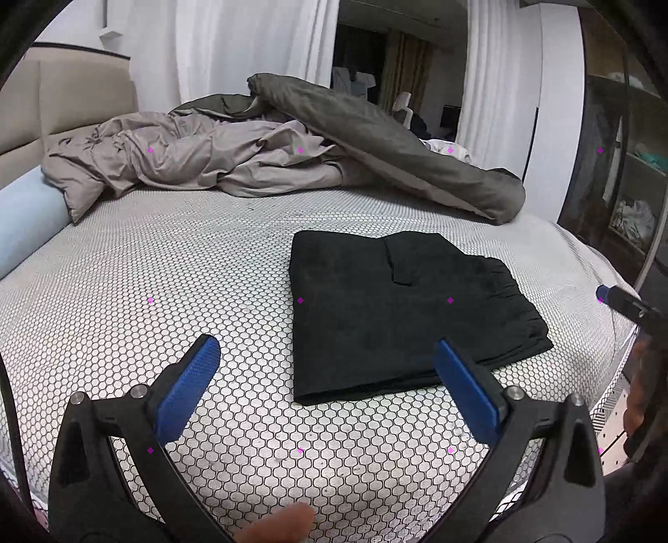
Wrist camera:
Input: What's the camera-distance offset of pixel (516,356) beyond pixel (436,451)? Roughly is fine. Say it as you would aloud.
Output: two inches
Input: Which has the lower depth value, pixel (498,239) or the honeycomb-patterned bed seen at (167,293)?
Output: the honeycomb-patterned bed seen at (167,293)
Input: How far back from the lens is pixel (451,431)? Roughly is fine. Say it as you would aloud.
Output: seven inches
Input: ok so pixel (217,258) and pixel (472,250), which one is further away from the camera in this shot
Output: pixel (472,250)
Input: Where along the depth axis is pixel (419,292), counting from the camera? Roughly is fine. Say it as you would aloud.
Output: twelve inches
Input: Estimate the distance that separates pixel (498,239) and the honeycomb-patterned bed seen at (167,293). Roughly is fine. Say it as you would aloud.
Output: thirty inches
